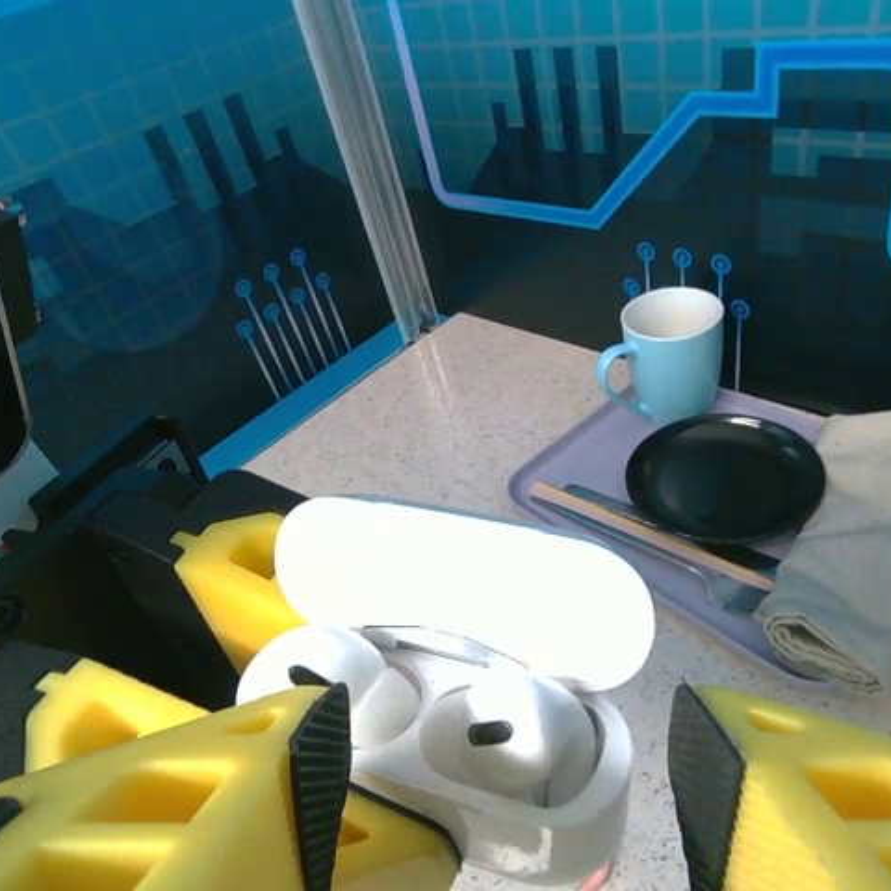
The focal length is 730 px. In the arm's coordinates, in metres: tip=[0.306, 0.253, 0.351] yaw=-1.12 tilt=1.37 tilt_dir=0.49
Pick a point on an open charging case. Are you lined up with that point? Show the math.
Open charging case: at (457, 585)
Where the gripper would land, going straight down: (517, 752)
Offset right in the image ≈ -0.006 m
Offset up in the image ≈ 0.020 m
Image right, in the arm's axes = (cos(yaw), sin(yaw)) = (cos(-1.12), sin(-1.12)) = (0.436, -0.900)
Image up, in the arm's axes = (-sin(yaw), cos(yaw)) = (0.900, 0.436)
Move = offset right × image right + offset up × image up = -0.006 × (0.436, -0.900) + 0.020 × (0.900, 0.436) = (0.015, 0.014) m
Goal = tip + move = (0.306, 0.253) + (0.015, 0.014) = (0.321, 0.267) m
Distance to move = √(0.015² + 0.014²) = 0.021 m
Lined up (within 0.02 m)? 0.021 ≥ 0.02, so no
